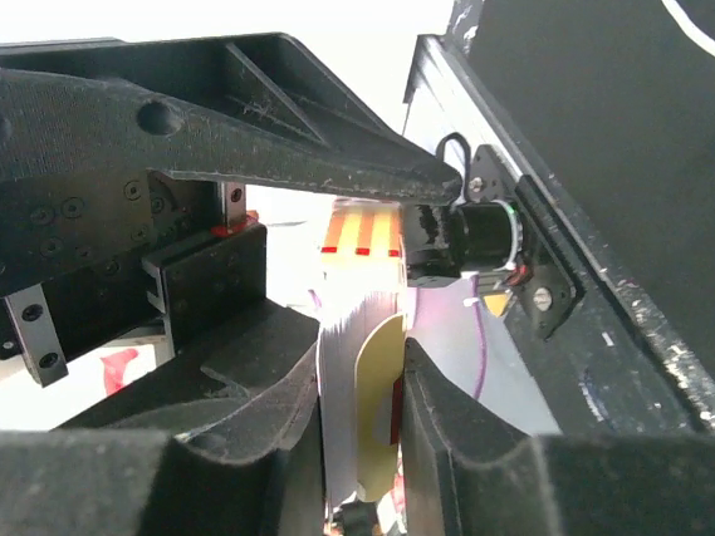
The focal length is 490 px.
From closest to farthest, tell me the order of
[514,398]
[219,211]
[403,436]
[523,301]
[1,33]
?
[403,436] → [219,211] → [523,301] → [514,398] → [1,33]

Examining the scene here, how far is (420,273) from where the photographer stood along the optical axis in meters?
0.395

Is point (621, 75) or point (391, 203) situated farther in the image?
point (621, 75)

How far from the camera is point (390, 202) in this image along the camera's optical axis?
5.35 inches

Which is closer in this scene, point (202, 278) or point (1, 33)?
point (202, 278)

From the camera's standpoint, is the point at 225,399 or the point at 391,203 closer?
the point at 391,203

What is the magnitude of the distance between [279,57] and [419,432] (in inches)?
5.12

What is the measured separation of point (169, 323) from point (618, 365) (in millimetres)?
304

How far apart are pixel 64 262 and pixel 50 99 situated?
54mm

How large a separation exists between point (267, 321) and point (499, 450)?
0.177 metres

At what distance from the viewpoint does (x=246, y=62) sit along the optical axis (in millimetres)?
146

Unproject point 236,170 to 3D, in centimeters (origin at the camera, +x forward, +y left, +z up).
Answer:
(12.6, 3.0, 2.5)

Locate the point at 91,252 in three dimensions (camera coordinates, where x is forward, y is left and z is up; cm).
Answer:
(14.7, 7.9, 0.4)

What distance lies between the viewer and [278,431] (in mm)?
78

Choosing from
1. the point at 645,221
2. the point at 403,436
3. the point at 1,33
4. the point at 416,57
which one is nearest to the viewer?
the point at 403,436

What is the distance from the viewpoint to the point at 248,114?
14.3cm

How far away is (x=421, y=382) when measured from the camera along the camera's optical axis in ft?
0.338

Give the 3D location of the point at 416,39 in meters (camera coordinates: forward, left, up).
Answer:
(0.626, -0.075, 0.289)

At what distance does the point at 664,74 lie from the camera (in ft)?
0.940

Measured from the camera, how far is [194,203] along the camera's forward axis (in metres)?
0.187

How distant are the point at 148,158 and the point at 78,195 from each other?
0.033 m

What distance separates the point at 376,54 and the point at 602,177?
384 millimetres

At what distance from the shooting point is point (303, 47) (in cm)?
16.1
